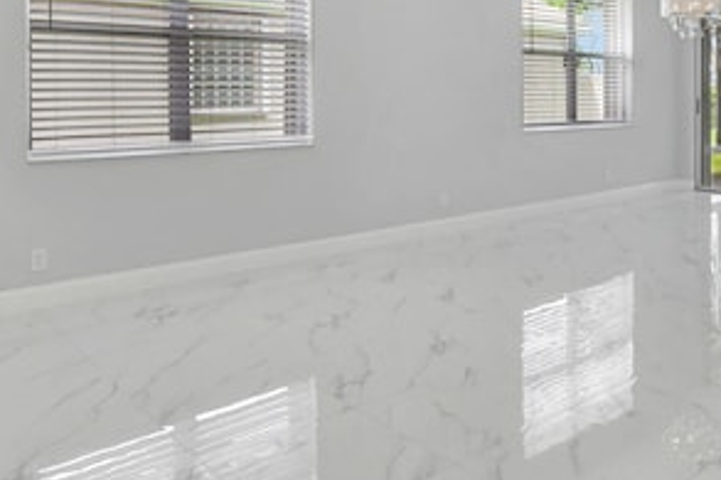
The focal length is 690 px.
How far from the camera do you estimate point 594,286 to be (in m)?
4.30

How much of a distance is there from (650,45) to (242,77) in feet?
16.6

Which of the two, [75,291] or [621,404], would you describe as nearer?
[621,404]

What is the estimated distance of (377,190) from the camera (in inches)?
228

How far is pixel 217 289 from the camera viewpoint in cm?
479

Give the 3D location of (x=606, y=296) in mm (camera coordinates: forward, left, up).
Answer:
(4072, -1506, -348)

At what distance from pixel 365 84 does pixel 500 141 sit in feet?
5.27

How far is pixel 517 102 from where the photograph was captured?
21.4 ft

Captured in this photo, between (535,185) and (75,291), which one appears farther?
(535,185)

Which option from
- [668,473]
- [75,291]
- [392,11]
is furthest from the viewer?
[392,11]

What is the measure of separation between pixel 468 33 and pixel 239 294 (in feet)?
10.3

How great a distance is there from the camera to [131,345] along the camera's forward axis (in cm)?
383

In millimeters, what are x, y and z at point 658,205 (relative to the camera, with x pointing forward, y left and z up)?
(7049, -3242, 354)

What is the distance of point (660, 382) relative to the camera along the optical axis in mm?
2808

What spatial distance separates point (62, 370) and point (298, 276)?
1707mm

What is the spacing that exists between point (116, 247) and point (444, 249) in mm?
2311

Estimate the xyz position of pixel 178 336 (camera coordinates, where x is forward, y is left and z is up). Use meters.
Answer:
(3.94, 0.88, -0.46)

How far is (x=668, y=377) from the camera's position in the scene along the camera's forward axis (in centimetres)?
285

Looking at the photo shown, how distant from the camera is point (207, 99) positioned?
5069 mm

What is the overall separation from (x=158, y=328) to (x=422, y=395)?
1.74 meters

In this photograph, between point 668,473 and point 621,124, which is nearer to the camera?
point 668,473

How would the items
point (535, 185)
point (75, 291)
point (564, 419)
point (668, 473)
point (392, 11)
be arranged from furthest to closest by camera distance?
1. point (535, 185)
2. point (392, 11)
3. point (75, 291)
4. point (564, 419)
5. point (668, 473)

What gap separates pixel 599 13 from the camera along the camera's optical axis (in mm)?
7214
